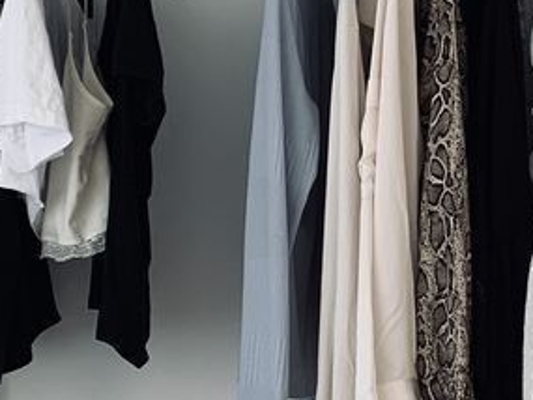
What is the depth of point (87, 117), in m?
2.129
